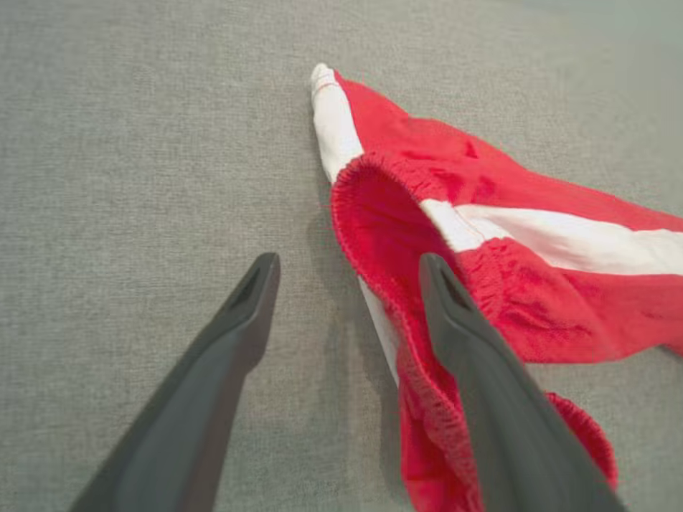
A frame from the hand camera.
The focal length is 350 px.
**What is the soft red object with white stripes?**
A piece of clothing

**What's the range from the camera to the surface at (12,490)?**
Around 128 mm

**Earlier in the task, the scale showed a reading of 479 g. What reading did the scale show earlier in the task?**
The scale showed 479 g.

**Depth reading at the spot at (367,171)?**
Around 134 mm

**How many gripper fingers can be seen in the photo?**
There are two gripper fingers.

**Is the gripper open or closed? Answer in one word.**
Open

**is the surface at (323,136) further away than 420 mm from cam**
No

